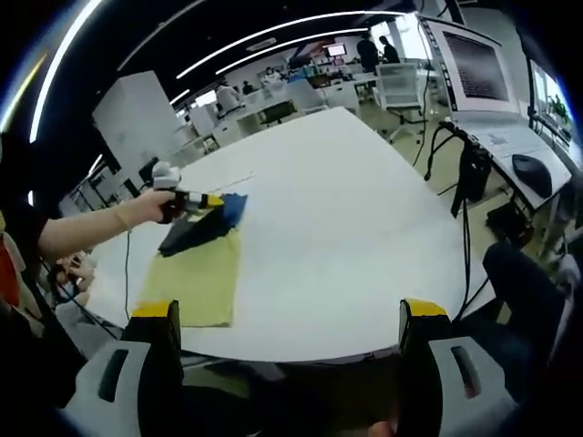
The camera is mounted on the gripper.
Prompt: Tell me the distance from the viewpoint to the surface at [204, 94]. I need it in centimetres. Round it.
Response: The camera is 413 cm from the surface at [204, 94].

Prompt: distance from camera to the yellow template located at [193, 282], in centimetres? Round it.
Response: About 39 cm from the camera.

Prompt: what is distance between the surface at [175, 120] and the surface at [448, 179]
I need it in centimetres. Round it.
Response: Around 421 cm.

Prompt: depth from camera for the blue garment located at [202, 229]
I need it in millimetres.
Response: About 530 mm.

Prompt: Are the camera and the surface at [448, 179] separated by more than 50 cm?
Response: Yes.

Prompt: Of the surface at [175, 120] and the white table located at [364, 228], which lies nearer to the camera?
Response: That's the white table located at [364, 228].

